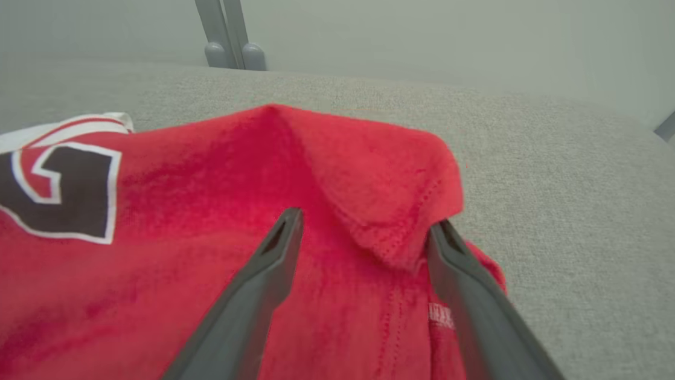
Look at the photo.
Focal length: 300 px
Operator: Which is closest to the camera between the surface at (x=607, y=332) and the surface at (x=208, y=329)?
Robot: The surface at (x=208, y=329).
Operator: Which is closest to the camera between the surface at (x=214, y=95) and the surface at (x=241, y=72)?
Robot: The surface at (x=214, y=95).
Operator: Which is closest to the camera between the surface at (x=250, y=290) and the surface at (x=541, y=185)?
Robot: The surface at (x=250, y=290).
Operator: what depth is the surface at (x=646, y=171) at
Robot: 22.1 centimeters.
